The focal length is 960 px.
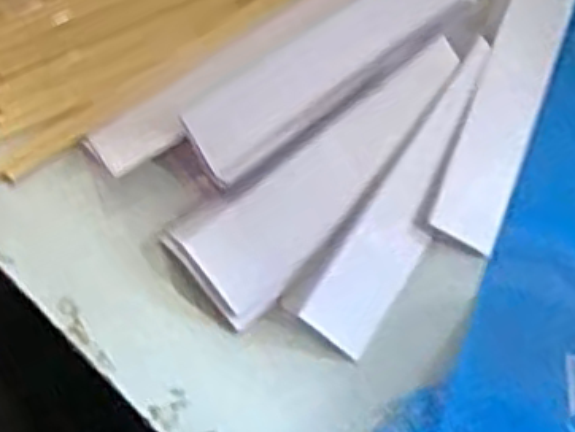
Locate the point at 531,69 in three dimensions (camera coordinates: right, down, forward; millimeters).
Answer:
(141, -85, 560)

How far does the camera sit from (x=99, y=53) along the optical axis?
0.545 meters

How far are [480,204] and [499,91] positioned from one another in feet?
0.222

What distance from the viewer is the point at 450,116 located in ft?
1.764

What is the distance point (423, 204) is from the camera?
52.5 centimetres

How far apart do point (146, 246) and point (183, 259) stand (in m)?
0.028

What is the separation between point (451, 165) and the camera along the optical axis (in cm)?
53.4

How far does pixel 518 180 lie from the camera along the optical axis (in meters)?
0.546

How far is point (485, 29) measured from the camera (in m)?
0.546

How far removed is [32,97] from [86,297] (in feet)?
0.391

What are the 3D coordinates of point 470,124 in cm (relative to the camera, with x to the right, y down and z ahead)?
(10.3, -5.1, 54.1)

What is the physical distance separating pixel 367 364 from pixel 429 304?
0.047 meters

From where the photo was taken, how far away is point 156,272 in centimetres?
52.2

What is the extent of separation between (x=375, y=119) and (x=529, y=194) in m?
0.099

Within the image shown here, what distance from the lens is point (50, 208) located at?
527 mm

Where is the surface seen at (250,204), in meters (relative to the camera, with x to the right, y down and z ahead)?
(-0.020, -0.006, 0.515)

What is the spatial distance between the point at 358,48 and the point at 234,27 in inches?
2.99

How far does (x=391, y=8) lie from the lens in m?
0.537
